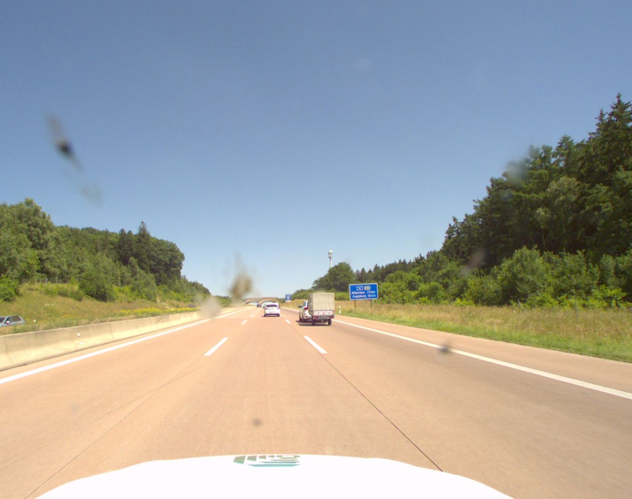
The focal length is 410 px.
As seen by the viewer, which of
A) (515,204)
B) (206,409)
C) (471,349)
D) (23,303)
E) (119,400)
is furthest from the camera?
(515,204)

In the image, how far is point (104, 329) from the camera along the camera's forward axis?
15402mm

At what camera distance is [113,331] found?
16.2 metres

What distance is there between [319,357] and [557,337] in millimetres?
10270

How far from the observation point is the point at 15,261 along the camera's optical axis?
5806 cm

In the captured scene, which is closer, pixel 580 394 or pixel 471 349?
pixel 580 394

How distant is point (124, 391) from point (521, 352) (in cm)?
1070

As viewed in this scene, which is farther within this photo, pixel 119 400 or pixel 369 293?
pixel 369 293

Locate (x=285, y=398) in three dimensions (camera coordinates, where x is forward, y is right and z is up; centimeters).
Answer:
(638, -51, -237)

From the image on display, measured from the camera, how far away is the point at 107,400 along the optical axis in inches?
235

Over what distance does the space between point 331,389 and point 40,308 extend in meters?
59.9

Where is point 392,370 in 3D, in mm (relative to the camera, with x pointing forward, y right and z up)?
(8918, 1581, -2605)

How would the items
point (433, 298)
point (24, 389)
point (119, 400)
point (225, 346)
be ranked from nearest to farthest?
1. point (119, 400)
2. point (24, 389)
3. point (225, 346)
4. point (433, 298)

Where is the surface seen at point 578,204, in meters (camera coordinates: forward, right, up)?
(66.50, 37.11, 5.82)

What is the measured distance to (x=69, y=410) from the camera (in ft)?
17.7

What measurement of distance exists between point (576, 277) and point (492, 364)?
35.8 meters

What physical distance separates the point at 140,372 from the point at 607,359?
1134 centimetres

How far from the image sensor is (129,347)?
13600mm

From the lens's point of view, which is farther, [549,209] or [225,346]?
[549,209]

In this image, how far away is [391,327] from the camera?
2384cm

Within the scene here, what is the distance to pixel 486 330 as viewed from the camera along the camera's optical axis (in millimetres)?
17964

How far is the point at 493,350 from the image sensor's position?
12.8 metres

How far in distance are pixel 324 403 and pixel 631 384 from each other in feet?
18.2
